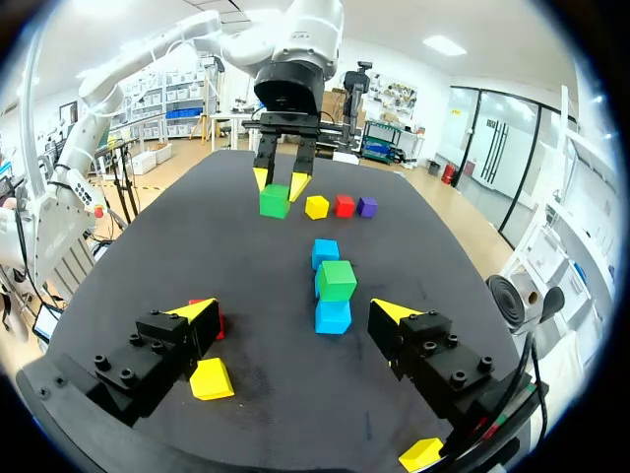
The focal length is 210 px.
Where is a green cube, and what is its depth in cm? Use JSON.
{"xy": [338, 281], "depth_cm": 18.3}
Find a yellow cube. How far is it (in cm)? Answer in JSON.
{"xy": [211, 383], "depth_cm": 11.3}
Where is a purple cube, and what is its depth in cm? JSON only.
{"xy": [368, 206], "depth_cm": 39.2}
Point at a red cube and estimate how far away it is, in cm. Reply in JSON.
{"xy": [345, 204], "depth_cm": 37.8}
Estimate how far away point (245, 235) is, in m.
0.31
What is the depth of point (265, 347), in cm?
17.6
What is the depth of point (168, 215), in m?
0.32
